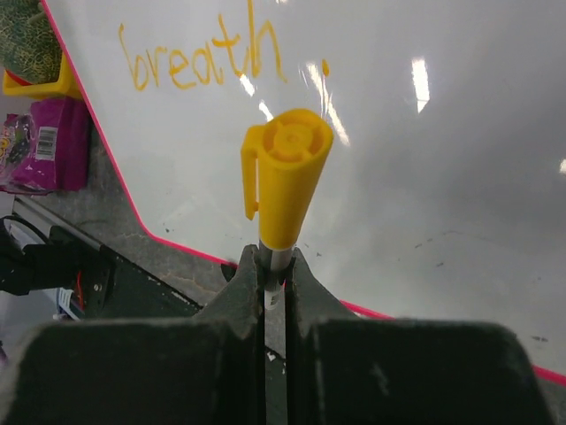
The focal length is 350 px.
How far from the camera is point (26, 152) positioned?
1.591 feet

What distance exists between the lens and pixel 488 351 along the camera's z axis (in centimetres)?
3.4

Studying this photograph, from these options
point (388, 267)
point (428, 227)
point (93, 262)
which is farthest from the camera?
point (93, 262)

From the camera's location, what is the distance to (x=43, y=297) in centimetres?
59.0

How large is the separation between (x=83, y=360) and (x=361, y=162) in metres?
0.157

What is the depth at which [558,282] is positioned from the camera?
0.143 metres

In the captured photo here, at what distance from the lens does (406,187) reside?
0.165 meters

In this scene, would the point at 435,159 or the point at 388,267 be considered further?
the point at 388,267

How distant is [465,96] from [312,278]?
92 mm

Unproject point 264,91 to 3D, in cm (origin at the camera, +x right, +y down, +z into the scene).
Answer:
(-0.9, -6.6, 18.7)

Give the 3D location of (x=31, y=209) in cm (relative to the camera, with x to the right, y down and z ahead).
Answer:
(-46.4, -0.7, 63.5)

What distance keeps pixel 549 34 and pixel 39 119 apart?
0.568 m

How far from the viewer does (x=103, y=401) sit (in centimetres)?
3.2

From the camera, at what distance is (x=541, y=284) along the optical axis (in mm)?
148

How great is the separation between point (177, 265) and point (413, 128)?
30.6 cm

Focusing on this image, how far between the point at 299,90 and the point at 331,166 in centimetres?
4.3

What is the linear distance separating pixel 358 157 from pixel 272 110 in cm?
5.5

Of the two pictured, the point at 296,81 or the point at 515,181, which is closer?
the point at 515,181

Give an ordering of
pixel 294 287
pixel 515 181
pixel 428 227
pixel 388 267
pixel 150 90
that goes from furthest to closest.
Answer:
pixel 150 90, pixel 388 267, pixel 428 227, pixel 515 181, pixel 294 287

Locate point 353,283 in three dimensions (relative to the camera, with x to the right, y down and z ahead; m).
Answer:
(0.045, 0.045, 0.219)

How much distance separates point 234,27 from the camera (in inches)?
6.97

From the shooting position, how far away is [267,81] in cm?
18.2

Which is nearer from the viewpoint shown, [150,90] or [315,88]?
[315,88]
